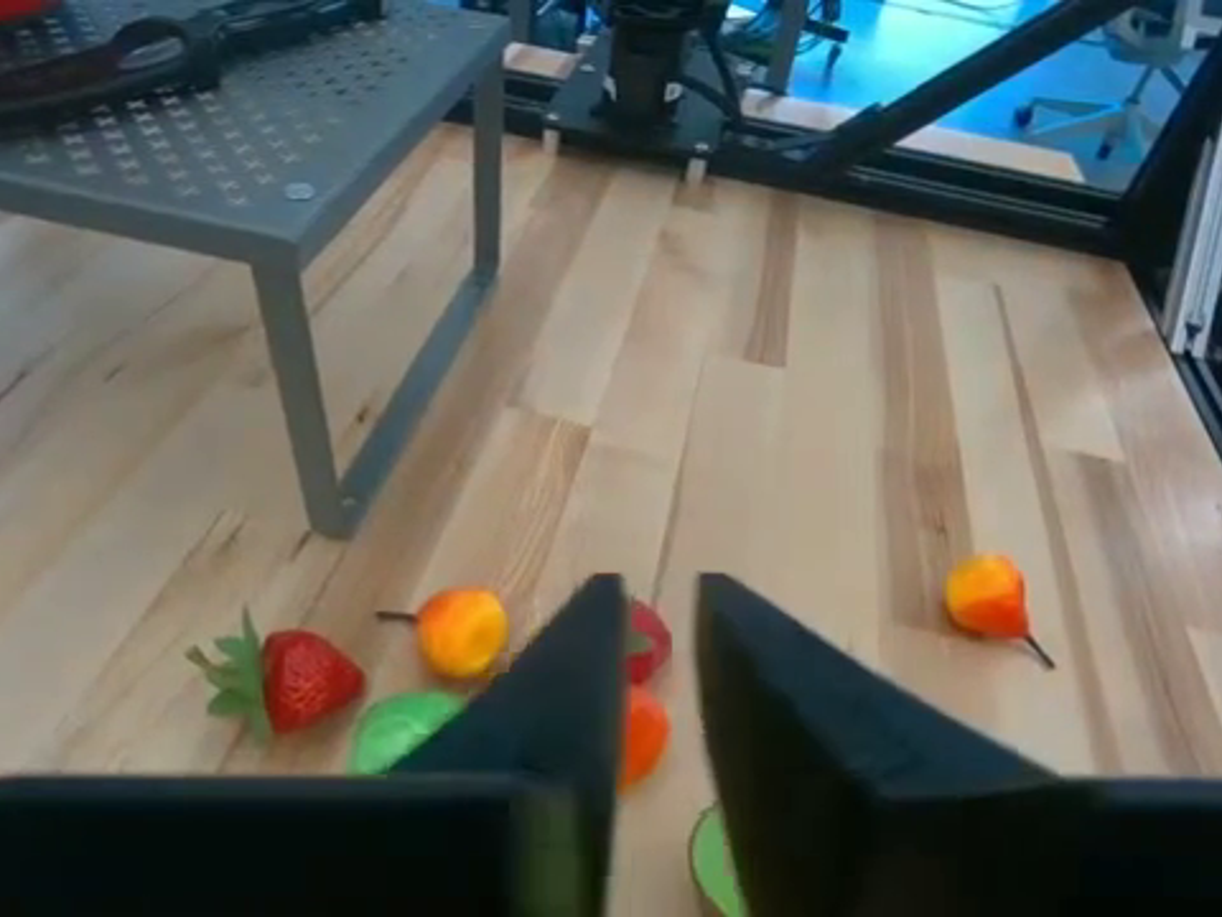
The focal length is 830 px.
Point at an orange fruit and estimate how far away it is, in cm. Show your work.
Pixel: (645, 711)
Edges: (642, 777), (649, 693)
Apparent size = √((649 − 642)² + (777 − 693)²) = 84 px
Actual size ≈ 2.6 cm
Distance = focal length × actual size / apparent size = 830 × 2.6 / 84 = 25.7 cm
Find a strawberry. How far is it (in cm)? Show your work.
Pixel: (288, 678)
Edges: (242, 620), (305, 725)
Apparent size = √((305 − 242)² + (725 − 620)²) = 122 px
Actual size ≈ 3.9 cm
Distance = focal length × actual size / apparent size = 830 × 3.9 / 122 = 26.5 cm
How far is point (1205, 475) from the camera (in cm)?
41.3
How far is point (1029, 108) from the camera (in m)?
2.883
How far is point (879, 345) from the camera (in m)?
0.464
